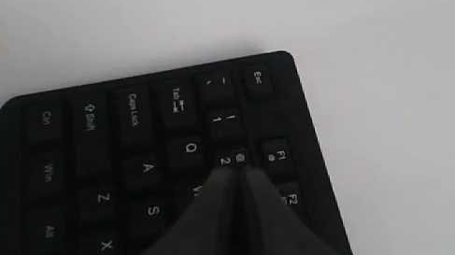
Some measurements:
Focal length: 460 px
The keyboard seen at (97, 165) lies at roughly 19.3 cm from the camera.
Measured sideways from the fingers, the position of the keyboard is 5.6 cm left.
